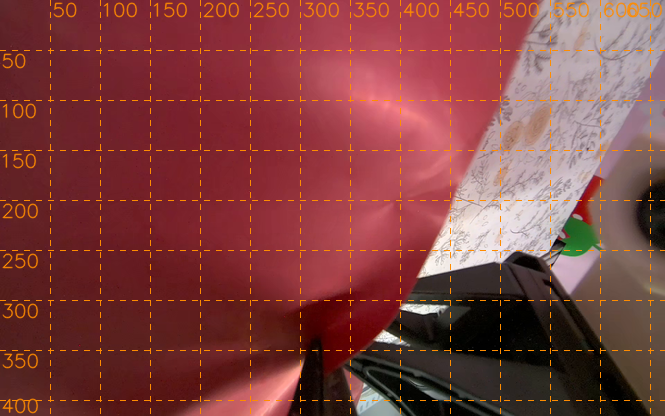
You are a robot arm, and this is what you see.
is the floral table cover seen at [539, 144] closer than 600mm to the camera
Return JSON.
{"value": true}

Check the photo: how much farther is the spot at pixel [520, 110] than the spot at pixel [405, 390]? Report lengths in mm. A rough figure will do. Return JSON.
{"value_mm": 105}

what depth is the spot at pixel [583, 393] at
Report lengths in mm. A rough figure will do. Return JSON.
{"value_mm": 78}

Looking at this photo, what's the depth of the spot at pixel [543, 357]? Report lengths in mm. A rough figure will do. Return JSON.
{"value_mm": 91}

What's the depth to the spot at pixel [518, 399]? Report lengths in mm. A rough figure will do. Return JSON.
{"value_mm": 76}

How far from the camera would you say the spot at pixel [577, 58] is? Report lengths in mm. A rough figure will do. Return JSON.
{"value_mm": 215}

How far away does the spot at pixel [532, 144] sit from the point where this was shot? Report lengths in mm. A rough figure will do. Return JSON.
{"value_mm": 248}

